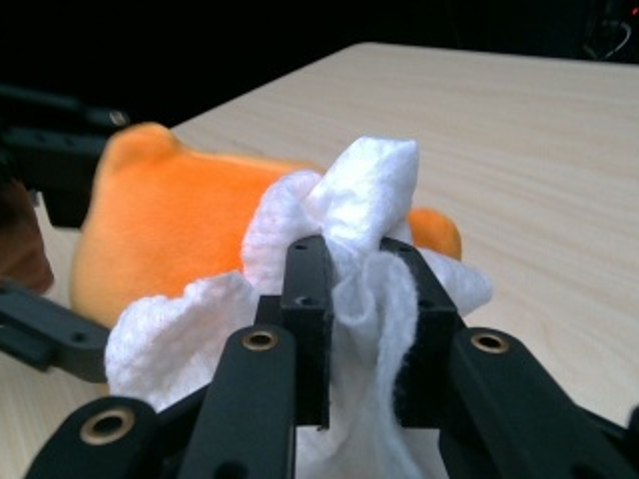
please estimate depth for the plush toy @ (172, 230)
0.127 metres
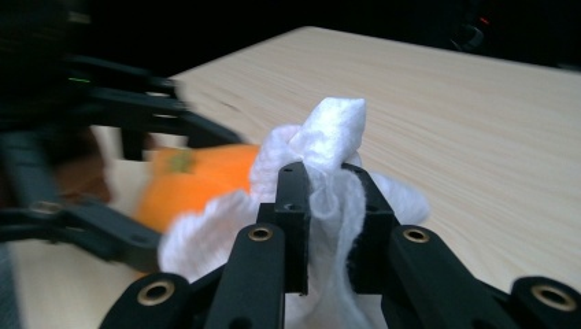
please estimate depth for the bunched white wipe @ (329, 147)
0.097 metres
